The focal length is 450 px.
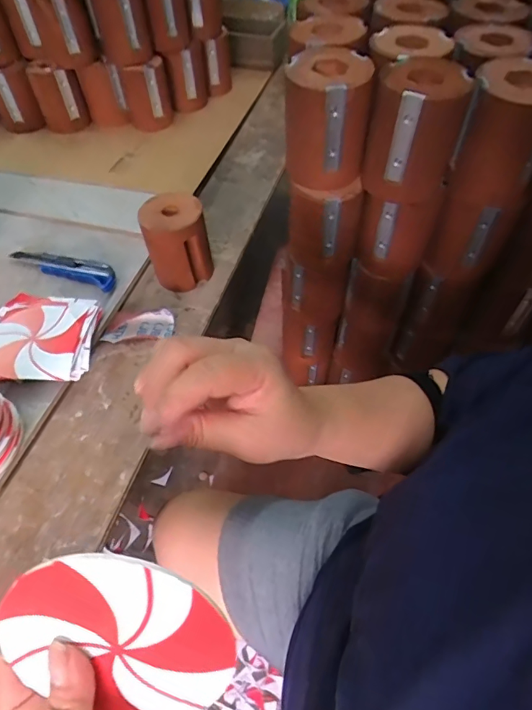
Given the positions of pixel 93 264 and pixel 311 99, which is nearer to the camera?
pixel 311 99

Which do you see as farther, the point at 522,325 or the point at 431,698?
the point at 522,325

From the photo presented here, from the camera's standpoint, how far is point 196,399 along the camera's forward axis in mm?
215

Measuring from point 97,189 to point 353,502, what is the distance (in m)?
0.582

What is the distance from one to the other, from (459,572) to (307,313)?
429 mm

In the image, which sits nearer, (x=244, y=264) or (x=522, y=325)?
(x=522, y=325)

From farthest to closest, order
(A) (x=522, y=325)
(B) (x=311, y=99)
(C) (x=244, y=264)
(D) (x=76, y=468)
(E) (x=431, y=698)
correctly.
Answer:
(C) (x=244, y=264) > (A) (x=522, y=325) > (D) (x=76, y=468) > (B) (x=311, y=99) > (E) (x=431, y=698)

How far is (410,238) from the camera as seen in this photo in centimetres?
48.1

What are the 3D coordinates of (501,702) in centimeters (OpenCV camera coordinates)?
(8.8, 13.0, 17.0)

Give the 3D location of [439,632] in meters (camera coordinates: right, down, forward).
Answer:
(0.079, 0.126, 0.205)

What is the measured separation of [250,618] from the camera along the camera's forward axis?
491 millimetres

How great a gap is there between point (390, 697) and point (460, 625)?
0.162 feet

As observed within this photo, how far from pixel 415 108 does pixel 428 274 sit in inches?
7.85

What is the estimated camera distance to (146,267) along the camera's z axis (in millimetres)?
622

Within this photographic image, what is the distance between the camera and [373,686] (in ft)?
0.727

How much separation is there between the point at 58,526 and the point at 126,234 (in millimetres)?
402

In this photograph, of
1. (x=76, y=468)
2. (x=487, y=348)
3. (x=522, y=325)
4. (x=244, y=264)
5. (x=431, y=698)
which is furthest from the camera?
(x=244, y=264)

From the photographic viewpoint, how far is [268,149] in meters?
0.808

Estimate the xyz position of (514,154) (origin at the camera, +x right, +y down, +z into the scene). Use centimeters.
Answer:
(22.8, -18.3, 41.5)

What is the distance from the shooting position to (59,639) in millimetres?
192

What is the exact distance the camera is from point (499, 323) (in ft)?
1.904

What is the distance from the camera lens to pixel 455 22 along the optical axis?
50.1cm

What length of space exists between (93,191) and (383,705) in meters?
0.713
